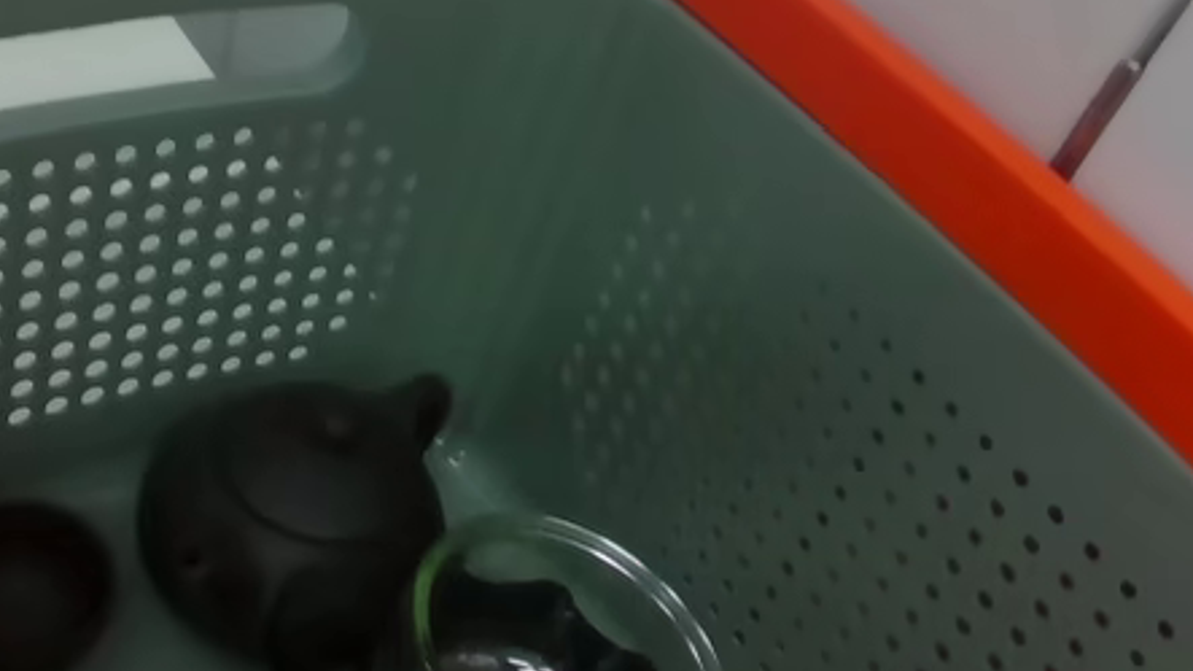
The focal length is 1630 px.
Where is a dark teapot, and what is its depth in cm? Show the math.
Location: (292, 516)
Edges: (221, 640), (349, 391)
Span in the image = √((349 − 221)² + (640 − 391)²) = 280 px
Actual span ≈ 7.1 cm
Distance from the camera = focal length × actual span / span in the image = 1630 × 7.1 / 280 = 41.3 cm
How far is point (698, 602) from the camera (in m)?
0.425
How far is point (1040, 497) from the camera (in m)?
0.335
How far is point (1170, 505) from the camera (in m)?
0.312
